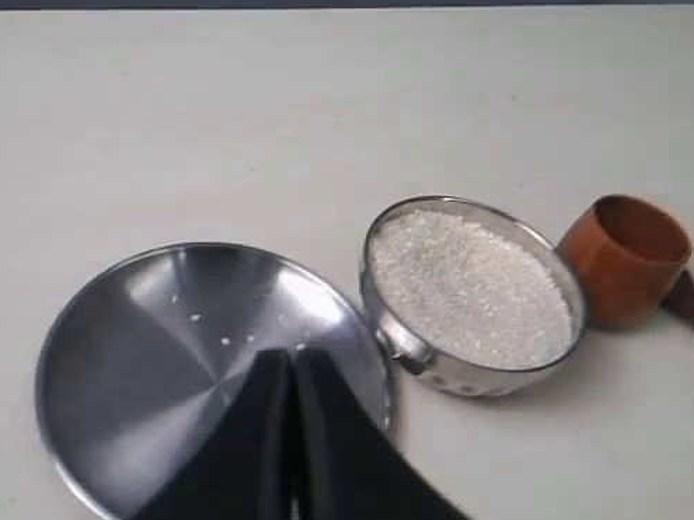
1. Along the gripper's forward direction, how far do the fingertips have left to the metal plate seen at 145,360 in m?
0.255
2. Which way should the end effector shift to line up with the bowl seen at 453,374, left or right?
right
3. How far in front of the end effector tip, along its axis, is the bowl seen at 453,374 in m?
0.234
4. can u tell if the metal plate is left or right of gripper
left
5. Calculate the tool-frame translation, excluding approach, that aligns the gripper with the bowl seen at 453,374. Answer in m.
right: 0.093, then down: 0.148
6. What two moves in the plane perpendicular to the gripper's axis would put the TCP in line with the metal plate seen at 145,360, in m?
left: 0.085, then down: 0.152
